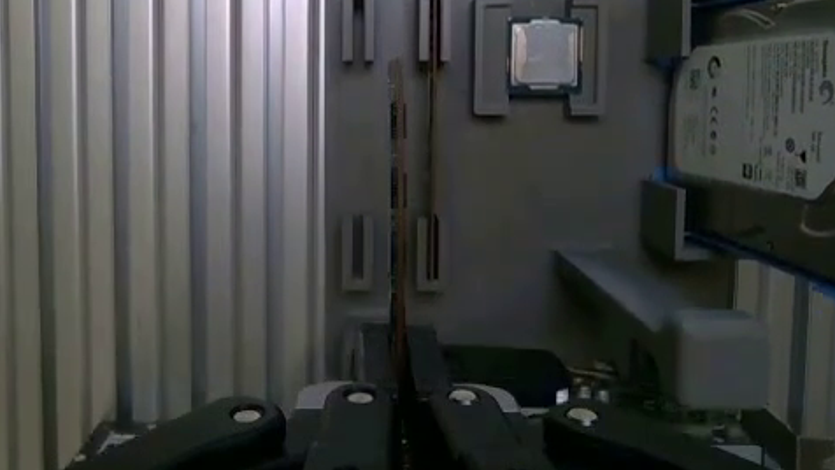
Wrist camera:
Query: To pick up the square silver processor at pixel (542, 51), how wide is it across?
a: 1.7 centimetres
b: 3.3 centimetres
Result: b: 3.3 centimetres
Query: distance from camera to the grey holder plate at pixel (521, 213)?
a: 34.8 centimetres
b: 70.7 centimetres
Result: a: 34.8 centimetres
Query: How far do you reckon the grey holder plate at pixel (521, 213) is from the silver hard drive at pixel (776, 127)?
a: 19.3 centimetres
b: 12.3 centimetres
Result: b: 12.3 centimetres
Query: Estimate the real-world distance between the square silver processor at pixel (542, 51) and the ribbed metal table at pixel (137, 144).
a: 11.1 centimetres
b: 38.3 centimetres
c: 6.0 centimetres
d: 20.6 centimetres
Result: d: 20.6 centimetres
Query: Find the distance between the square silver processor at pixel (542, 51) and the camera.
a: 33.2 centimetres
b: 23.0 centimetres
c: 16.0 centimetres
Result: a: 33.2 centimetres
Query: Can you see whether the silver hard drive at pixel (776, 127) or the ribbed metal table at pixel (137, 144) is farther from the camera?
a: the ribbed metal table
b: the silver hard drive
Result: a: the ribbed metal table
